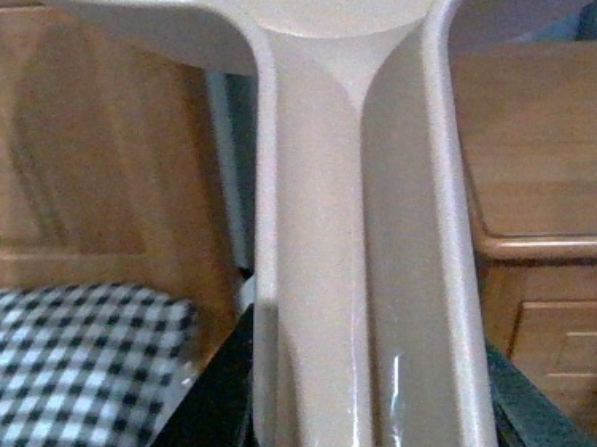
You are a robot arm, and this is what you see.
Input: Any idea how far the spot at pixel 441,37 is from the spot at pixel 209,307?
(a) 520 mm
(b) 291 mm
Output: a
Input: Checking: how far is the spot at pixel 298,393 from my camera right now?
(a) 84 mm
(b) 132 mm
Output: a
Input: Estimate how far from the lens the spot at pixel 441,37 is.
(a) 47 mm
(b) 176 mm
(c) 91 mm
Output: c
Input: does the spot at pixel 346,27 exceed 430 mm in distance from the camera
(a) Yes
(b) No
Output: b
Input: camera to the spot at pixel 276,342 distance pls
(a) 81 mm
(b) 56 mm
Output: a
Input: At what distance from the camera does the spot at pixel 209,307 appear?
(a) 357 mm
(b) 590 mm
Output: b
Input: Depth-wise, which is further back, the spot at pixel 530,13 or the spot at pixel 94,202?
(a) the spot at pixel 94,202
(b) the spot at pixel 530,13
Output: a
